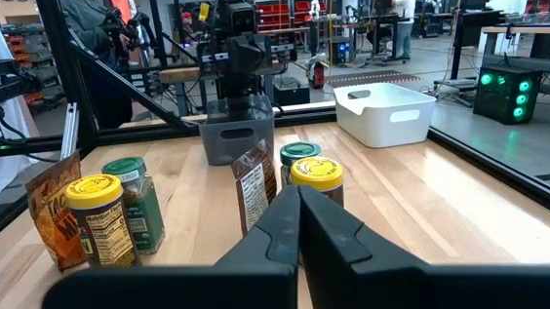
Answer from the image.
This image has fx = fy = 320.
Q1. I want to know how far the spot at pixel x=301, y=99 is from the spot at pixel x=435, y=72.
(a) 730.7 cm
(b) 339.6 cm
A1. b

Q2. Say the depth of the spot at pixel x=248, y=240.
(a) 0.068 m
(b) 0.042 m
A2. a

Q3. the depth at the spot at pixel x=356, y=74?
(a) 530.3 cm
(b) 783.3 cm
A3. a

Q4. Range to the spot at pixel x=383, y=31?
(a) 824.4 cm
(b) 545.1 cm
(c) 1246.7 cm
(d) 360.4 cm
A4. b

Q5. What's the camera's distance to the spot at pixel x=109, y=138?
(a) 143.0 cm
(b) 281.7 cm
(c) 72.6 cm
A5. c

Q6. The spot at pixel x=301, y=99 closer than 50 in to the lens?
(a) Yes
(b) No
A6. b

